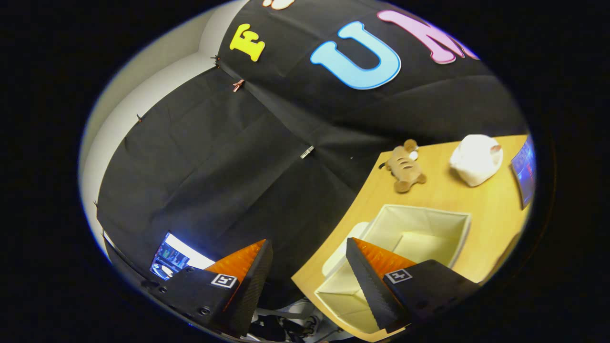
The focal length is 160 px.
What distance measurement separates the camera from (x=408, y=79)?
37.1cm

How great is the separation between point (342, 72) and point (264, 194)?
32.64 inches

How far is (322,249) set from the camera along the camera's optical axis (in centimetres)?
55.6

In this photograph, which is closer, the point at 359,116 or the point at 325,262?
the point at 325,262

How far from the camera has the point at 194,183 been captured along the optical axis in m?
0.710

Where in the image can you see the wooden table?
(481, 252)

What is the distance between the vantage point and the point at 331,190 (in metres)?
1.029

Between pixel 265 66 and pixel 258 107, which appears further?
pixel 258 107

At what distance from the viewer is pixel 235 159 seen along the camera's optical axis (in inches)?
32.59

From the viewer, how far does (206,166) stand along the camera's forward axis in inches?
29.61

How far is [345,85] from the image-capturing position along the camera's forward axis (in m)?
0.574

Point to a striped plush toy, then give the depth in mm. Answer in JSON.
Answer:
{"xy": [405, 166], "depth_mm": 467}

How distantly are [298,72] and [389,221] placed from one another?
0.834 metres

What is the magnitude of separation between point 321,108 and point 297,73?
0.271m

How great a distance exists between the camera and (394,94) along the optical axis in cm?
46.9

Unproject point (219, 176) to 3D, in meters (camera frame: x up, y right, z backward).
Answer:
(0.007, -0.502, -0.781)

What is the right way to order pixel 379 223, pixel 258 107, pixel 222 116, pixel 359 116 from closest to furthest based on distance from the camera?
pixel 379 223 → pixel 359 116 → pixel 222 116 → pixel 258 107

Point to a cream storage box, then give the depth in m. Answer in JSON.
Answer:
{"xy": [431, 224], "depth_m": 0.237}

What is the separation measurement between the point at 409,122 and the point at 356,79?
307 millimetres

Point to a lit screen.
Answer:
(524, 174)

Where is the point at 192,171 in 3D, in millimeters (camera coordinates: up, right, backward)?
(42, -667, -713)
